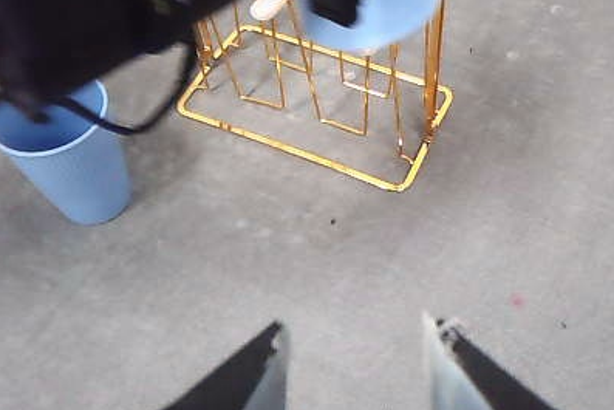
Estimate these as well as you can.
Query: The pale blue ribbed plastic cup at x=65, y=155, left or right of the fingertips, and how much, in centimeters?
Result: left: 20.6 cm
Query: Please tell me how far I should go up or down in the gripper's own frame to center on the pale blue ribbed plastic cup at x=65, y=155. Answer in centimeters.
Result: down: 7.0 cm
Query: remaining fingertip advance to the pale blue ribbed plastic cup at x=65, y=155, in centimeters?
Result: 35.3 cm
